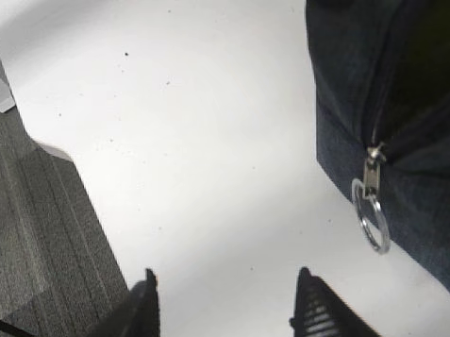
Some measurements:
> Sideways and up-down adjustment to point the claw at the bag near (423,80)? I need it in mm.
61 millimetres right and 50 millimetres up
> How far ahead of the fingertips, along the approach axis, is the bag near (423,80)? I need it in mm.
42 millimetres
